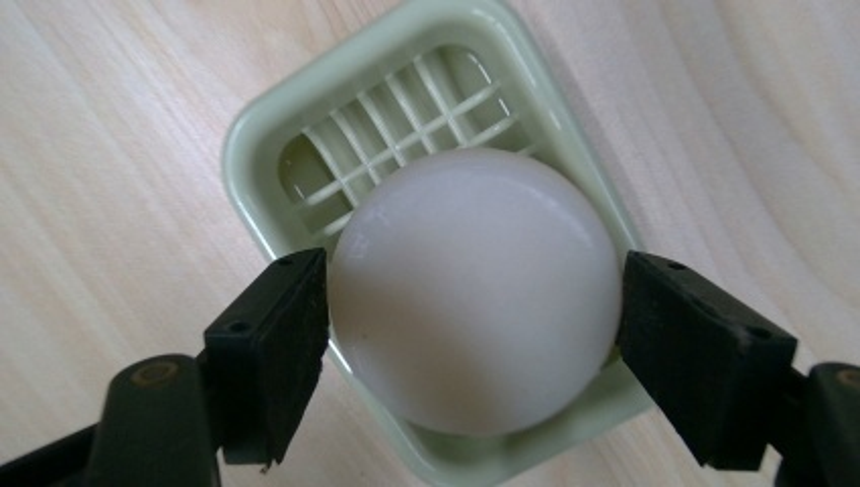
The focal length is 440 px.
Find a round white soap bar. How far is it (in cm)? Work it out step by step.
Position in the image: (475, 276)
Endpoints: (375, 393), (577, 190)
Size in pixels = sqrt((577 - 375)**2 + (393 - 190)**2) = 286 px
Real size ~ 5.1 cm
Distance from the camera = focal length * real size / size in pixels = 440 * 5.1 / 286 = 7.8 cm
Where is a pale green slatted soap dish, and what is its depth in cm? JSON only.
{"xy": [435, 86], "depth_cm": 11.8}
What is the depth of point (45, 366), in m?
0.157
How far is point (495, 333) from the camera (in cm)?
7.7
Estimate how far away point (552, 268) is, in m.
0.075
